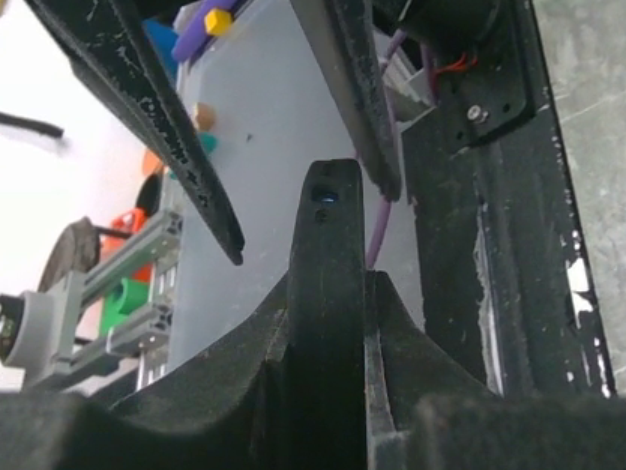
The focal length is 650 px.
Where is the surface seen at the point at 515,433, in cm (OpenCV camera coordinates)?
(1.0, 1.0, 3.3)

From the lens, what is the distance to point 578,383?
0.329 meters

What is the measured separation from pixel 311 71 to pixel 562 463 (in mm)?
650

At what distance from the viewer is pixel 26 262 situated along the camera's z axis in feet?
7.964

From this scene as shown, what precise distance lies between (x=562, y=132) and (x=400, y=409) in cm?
35.0

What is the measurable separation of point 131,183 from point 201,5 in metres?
1.922

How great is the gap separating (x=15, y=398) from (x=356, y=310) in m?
0.074

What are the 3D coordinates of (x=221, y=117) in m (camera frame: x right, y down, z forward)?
(-0.111, -0.145, 0.807)

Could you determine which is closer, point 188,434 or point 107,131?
point 188,434

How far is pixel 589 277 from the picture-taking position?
342 mm

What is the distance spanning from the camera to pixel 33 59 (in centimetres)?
271.9

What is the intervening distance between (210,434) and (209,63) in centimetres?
88.4

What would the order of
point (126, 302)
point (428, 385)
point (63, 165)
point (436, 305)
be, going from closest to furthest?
point (428, 385) → point (436, 305) → point (126, 302) → point (63, 165)

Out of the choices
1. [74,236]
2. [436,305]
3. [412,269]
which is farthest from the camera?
[74,236]

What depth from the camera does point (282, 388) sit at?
0.095 m

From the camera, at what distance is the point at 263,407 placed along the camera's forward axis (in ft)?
0.269

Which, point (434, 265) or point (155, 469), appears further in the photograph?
point (434, 265)

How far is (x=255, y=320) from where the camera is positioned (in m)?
0.110

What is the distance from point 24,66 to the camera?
2684 mm

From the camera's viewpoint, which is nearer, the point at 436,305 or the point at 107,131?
the point at 436,305

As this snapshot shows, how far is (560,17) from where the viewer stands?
408mm

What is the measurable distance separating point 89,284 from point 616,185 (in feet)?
2.590

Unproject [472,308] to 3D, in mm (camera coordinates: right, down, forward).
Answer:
(98, 45, 396)
